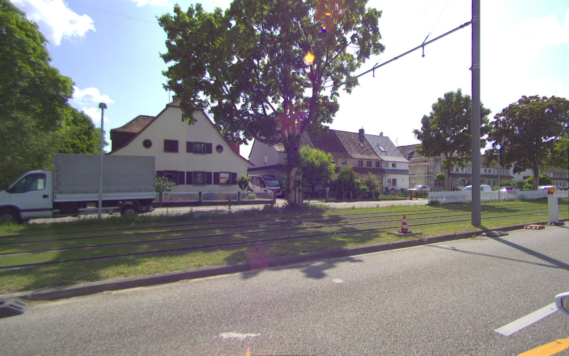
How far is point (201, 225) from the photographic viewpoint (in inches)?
423

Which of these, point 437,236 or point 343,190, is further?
point 343,190

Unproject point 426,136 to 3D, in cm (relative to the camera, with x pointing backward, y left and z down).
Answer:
(-2558, -1221, -365)

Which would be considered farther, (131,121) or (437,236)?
(131,121)

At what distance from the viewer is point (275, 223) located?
37.3 ft

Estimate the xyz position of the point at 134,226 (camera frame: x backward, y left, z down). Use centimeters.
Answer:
(-1038, 540, 160)

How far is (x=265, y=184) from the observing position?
34266 mm

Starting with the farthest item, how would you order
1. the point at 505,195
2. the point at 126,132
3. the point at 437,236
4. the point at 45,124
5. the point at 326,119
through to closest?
the point at 505,195
the point at 126,132
the point at 326,119
the point at 45,124
the point at 437,236

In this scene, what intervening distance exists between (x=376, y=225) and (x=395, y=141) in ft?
183

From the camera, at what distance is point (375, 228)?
9.95 meters

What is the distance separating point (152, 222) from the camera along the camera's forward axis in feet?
37.2

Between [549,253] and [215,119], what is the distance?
15.1 m

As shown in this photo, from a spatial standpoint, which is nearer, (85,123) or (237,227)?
(237,227)

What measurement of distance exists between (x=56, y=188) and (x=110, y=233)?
5.04m

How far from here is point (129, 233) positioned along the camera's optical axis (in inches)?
352

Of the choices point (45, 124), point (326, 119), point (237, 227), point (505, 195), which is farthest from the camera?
point (505, 195)

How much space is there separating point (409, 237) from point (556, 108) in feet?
117

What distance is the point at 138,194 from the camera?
13.2 meters

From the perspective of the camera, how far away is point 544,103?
32.0m

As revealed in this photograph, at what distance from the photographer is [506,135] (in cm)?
3449

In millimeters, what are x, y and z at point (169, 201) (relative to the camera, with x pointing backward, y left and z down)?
(-21384, 8550, 1536)

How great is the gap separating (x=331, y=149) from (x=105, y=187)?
3445 centimetres

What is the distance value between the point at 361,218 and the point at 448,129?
16.5 metres
